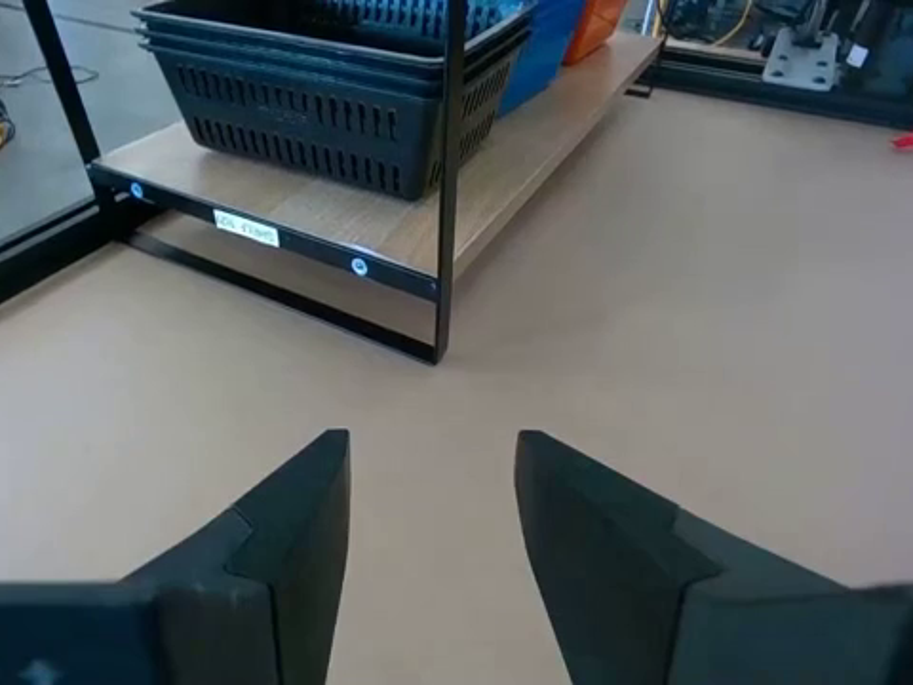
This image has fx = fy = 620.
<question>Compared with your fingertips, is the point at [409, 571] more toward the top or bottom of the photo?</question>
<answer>bottom</answer>
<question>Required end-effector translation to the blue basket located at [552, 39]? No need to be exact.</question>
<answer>10 centimeters to the right; 11 centimeters up; 34 centimeters forward</answer>
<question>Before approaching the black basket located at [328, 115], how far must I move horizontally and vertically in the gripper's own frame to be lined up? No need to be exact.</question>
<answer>3 centimeters to the left; 6 centimeters up</answer>
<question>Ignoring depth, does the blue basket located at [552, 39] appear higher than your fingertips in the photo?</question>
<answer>yes</answer>
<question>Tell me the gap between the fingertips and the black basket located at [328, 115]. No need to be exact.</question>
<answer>~20 centimeters</answer>
